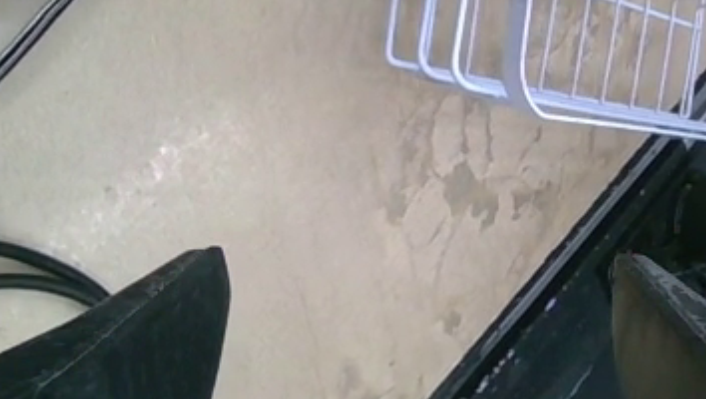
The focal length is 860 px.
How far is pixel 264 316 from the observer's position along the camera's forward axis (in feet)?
1.31

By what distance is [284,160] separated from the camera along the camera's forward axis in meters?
0.39

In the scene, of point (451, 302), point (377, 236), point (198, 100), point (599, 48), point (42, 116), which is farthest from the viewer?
point (599, 48)

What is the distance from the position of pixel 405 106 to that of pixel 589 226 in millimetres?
180

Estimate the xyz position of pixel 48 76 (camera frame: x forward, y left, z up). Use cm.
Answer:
(32.4, 10.9, 4.5)

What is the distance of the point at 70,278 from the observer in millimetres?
335

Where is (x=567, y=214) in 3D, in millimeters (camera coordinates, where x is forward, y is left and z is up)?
(531, -135, -9)

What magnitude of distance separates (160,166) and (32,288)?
0.07 metres

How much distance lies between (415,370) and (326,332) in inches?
2.66

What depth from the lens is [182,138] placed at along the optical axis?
36.2 cm

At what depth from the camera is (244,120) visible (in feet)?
1.24

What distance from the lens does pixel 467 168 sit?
46.9 centimetres

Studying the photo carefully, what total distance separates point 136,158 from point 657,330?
27.3 cm

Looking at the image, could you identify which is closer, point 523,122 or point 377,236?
point 377,236

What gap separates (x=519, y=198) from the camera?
1.642 ft

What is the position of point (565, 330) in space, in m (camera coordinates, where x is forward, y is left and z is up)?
(0.539, -0.134, -0.082)

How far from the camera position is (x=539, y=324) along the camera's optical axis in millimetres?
523

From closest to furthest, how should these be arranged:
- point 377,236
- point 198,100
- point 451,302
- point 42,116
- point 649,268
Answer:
point 649,268 → point 42,116 → point 198,100 → point 377,236 → point 451,302

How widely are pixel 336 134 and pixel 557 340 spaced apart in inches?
8.62

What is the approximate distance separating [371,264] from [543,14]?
178mm

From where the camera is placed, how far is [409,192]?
44.4 cm

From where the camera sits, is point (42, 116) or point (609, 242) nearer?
point (42, 116)

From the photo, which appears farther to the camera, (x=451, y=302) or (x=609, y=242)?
(x=609, y=242)
